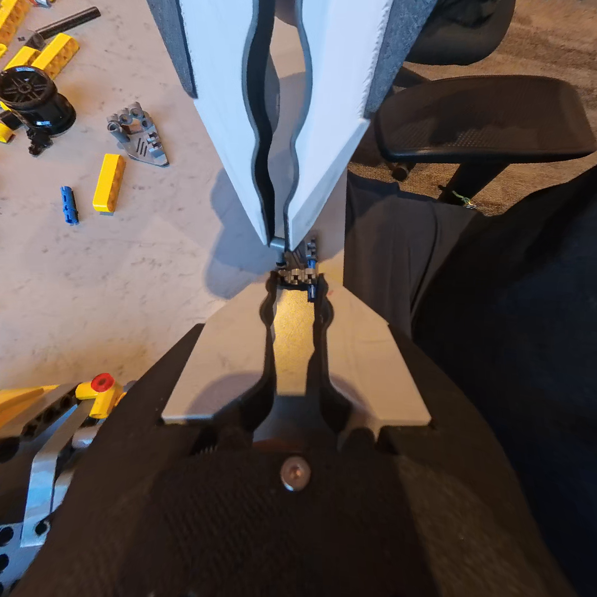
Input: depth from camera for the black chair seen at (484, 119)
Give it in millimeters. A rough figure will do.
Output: 249
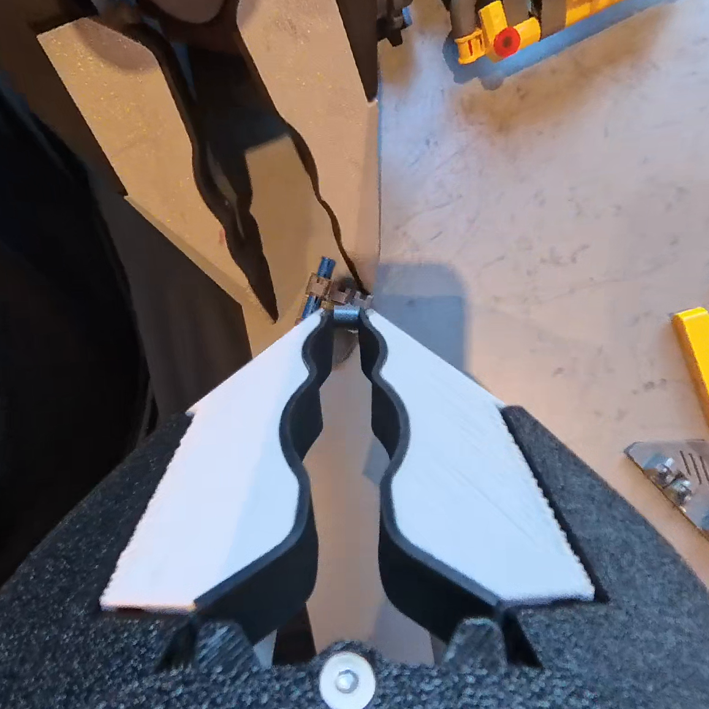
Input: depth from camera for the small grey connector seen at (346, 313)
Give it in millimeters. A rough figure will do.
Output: 147
